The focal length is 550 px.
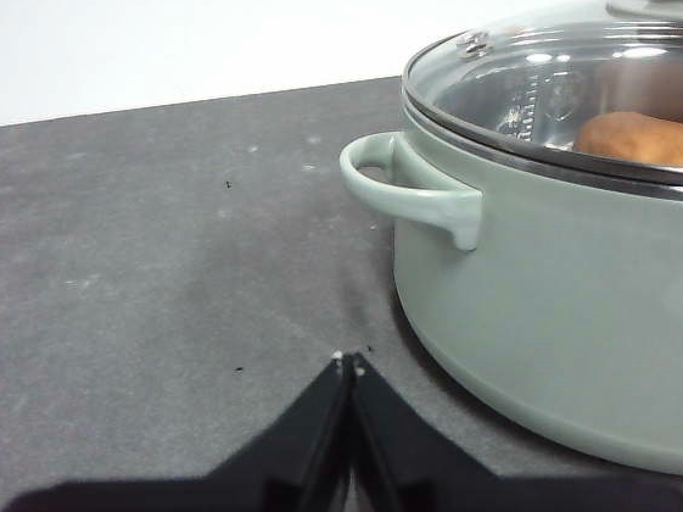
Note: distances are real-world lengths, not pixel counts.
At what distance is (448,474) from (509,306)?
0.135 m

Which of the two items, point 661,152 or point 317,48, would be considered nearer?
point 661,152

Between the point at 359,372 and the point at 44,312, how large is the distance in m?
0.308

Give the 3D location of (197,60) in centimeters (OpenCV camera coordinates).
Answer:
(-18.2, -24.8, 70.8)

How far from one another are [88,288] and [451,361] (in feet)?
0.842

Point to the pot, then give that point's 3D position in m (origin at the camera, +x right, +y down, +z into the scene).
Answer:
[570, 309], at (0.078, 0.018, 0.187)

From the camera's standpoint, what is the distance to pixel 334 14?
28.17 inches

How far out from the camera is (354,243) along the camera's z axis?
1.320ft

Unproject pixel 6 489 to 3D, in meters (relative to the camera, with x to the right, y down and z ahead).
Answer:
(-0.149, 0.104, 0.247)

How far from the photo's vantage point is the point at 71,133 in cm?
65.6

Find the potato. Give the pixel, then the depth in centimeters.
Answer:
(651, 140), 26.2 centimeters

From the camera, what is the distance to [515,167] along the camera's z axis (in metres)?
0.183

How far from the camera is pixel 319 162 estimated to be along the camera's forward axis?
533mm

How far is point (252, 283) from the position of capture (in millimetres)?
368

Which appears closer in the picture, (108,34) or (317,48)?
(108,34)

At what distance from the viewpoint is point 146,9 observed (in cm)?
66.7

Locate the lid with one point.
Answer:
(570, 70)

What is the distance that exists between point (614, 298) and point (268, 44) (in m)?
0.638

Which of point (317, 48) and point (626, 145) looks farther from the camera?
point (317, 48)

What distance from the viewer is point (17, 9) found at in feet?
2.102
